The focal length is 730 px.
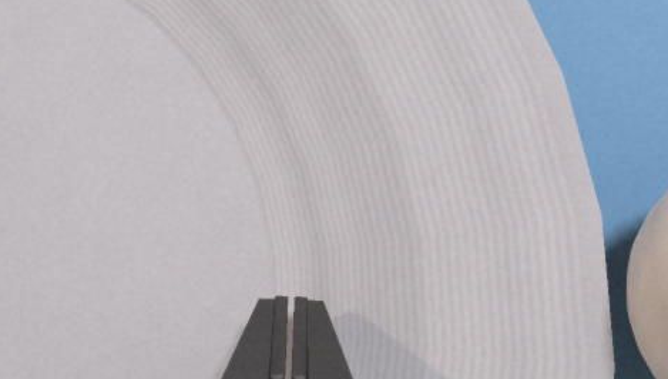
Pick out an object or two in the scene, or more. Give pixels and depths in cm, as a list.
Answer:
- plate (118, 154): 12.8 cm

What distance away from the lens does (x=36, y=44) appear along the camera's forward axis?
0.130 meters

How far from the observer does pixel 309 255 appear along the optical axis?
120 millimetres

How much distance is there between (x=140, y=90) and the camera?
0.419 ft

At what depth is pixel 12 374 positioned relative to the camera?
0.420ft

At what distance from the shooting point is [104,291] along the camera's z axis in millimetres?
127

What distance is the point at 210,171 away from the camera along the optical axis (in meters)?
0.126

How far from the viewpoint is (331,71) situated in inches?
4.61
